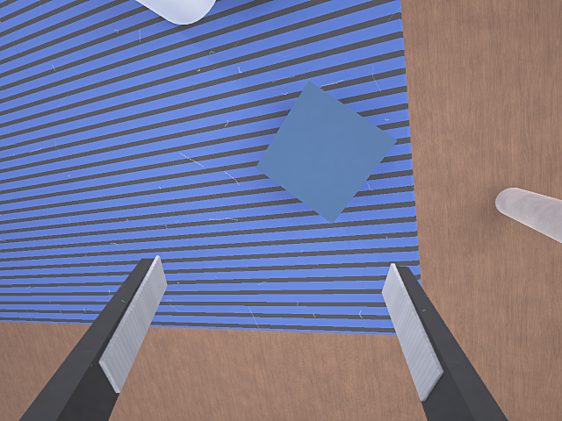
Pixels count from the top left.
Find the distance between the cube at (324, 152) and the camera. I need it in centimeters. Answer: Around 17.4 centimeters.
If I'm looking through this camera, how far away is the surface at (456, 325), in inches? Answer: I'd estimate 41.6 inches.
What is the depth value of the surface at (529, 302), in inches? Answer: I'd say 38.3 inches.
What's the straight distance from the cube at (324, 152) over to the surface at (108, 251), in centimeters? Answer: Estimated: 27.5 centimeters.
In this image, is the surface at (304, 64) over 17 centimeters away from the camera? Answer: yes
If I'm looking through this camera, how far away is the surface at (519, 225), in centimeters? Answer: Depth: 93.5 centimeters.
